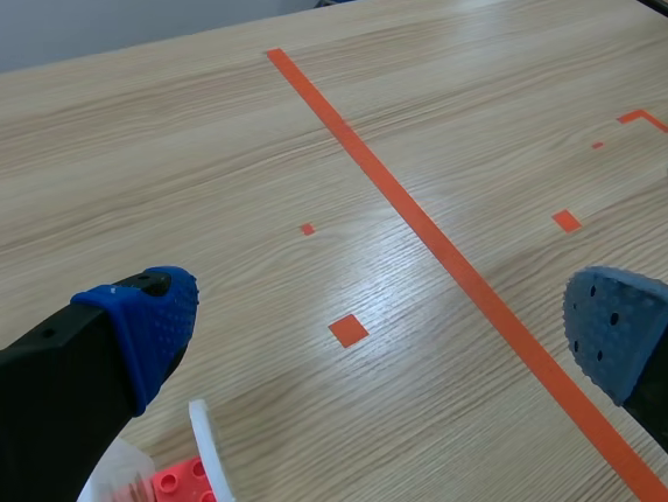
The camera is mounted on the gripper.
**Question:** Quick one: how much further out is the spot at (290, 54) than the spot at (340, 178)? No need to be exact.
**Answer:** Close to 4 inches.

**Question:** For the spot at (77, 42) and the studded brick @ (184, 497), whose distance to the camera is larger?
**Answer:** The spot at (77, 42) is further.

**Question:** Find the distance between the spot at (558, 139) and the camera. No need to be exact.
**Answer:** About 18 inches.

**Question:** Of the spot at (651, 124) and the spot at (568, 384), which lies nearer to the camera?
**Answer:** That's the spot at (568, 384).

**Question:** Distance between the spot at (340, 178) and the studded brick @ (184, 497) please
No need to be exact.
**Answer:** Around 10 inches, point to point.

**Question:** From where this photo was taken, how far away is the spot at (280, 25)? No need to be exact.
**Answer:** The camera is 21 inches from the spot at (280, 25).

